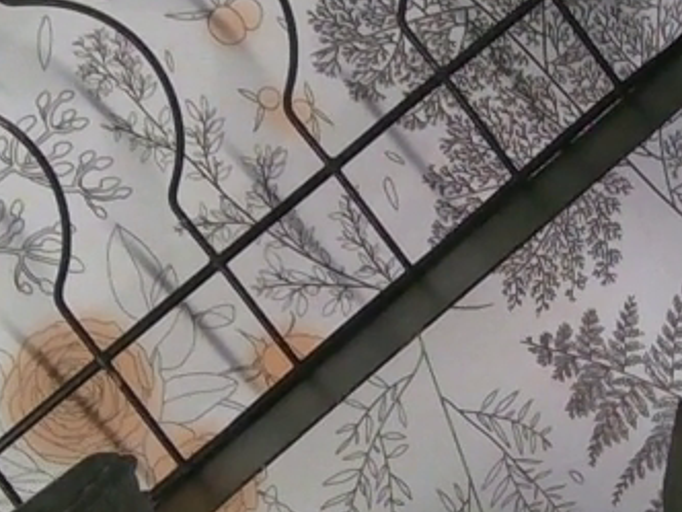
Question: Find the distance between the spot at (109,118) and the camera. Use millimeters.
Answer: 234 millimeters

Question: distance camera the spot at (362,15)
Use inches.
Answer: 9.3 inches

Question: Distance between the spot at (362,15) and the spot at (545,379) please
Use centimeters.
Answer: 11.2 centimeters

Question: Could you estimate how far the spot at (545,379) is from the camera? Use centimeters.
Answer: 24.6 centimeters

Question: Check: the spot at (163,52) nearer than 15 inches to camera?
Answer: yes

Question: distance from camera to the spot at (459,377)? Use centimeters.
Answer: 24.5 centimeters

